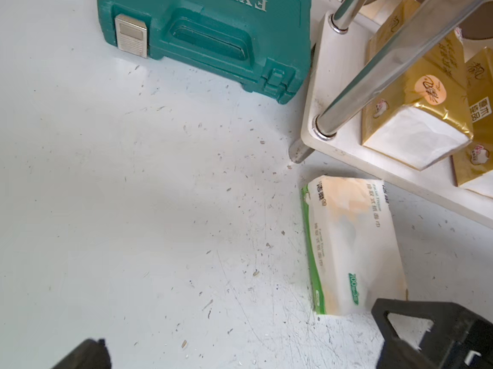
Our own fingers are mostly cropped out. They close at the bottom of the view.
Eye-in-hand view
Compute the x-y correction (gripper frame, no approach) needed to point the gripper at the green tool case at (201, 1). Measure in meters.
0.049 m to the left; 0.122 m up.
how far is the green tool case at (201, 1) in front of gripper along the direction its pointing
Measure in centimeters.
About 31.8 cm.
